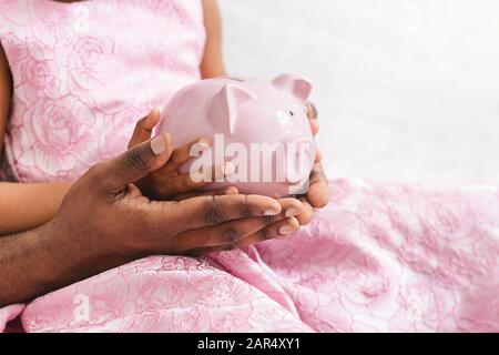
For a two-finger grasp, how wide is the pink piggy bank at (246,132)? 8.7 cm
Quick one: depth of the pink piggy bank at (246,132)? 74.5 cm
